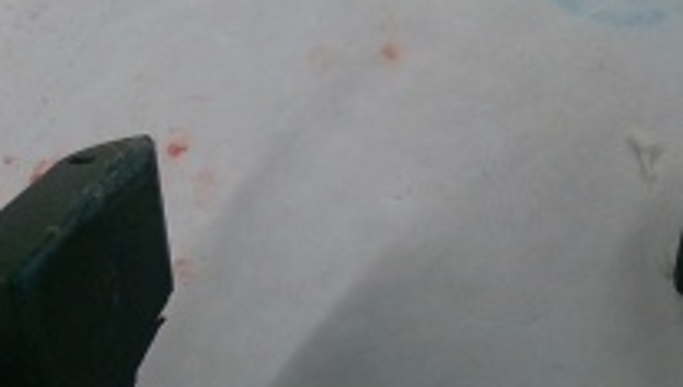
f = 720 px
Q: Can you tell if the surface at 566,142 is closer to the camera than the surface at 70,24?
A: Yep.
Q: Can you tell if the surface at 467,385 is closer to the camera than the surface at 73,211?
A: Nope.
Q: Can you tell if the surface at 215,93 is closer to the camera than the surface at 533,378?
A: Nope.
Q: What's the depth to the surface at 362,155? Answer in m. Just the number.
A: 0.128
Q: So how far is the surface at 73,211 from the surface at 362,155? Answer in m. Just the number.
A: 0.057
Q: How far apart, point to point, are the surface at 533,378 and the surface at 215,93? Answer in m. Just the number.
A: 0.084
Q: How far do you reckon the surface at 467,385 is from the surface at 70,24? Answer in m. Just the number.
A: 0.125
